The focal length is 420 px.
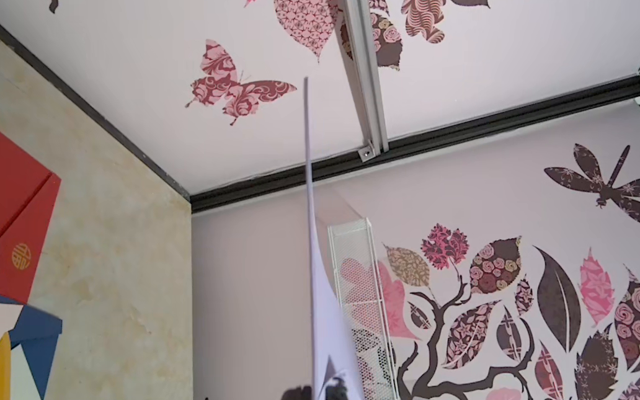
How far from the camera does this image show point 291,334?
0.82 m

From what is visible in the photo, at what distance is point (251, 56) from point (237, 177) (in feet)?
1.11

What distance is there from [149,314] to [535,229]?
2.301 ft

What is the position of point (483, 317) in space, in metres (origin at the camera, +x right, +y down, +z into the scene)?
(0.292, 0.195, 0.766)

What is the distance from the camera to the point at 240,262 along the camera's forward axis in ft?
2.92

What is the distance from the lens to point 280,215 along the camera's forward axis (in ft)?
3.02

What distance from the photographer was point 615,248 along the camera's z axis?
30.14 inches

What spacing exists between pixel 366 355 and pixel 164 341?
351mm

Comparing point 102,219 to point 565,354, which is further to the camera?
point 565,354

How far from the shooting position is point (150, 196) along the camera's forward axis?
72.8 centimetres

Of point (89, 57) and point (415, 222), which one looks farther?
point (415, 222)

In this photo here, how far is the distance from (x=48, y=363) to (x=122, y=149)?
1.080ft

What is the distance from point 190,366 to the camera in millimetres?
744

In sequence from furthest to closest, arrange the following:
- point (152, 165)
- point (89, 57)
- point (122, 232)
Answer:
1. point (152, 165)
2. point (122, 232)
3. point (89, 57)

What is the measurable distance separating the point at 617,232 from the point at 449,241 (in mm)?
290

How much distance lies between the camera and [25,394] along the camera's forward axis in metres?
0.41

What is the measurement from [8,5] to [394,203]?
705 mm

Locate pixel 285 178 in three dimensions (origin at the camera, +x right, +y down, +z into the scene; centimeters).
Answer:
(-7.8, -4.9, 93.8)

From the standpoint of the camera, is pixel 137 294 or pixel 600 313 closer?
pixel 137 294

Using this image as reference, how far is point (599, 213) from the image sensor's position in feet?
2.61

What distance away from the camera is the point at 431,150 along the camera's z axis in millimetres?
905

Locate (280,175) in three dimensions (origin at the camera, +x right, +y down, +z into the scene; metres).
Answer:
(-0.091, -0.054, 0.942)

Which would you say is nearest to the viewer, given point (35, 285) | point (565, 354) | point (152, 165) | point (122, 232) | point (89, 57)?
point (35, 285)
